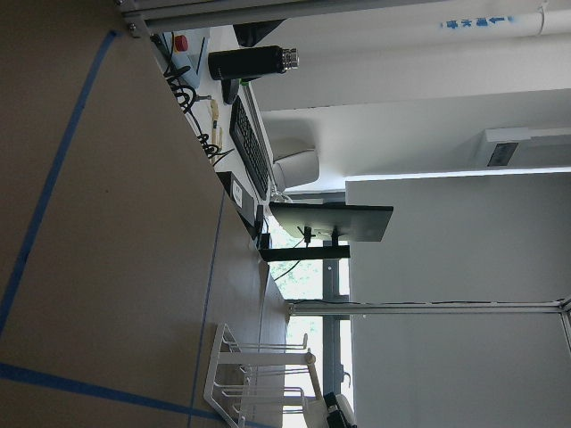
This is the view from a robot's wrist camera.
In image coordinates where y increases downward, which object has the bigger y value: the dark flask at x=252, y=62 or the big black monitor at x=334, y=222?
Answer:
the big black monitor
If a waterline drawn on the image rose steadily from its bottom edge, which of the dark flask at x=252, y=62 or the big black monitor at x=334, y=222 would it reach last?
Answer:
the dark flask
